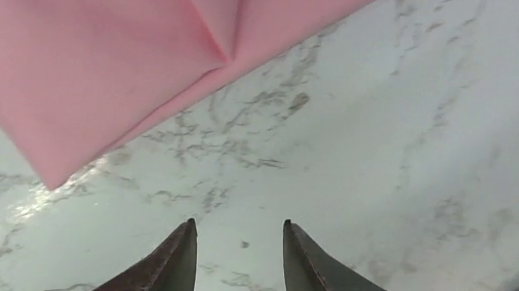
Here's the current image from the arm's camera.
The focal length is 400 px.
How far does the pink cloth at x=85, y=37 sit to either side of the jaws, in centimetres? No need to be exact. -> Left by 7 cm.
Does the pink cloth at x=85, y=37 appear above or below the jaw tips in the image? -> Above.
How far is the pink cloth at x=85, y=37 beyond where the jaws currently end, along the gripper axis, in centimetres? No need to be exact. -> 9 cm.
